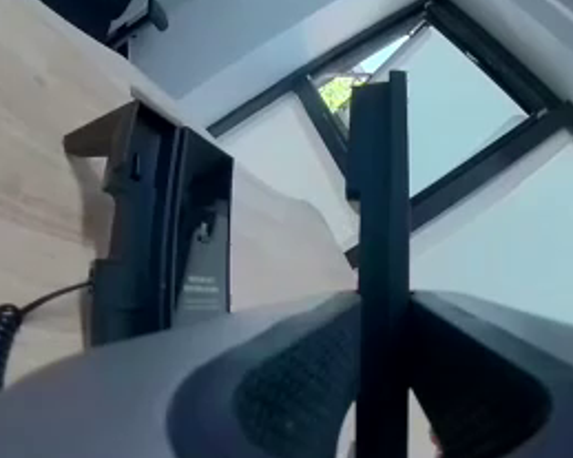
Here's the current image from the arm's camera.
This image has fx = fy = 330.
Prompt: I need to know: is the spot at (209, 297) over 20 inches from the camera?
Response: no

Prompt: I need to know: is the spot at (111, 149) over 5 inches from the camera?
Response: yes

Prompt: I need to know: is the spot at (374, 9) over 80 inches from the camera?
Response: no

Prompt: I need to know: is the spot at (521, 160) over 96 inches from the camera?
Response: no

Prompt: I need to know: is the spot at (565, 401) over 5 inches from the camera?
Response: no

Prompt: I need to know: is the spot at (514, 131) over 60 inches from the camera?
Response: no

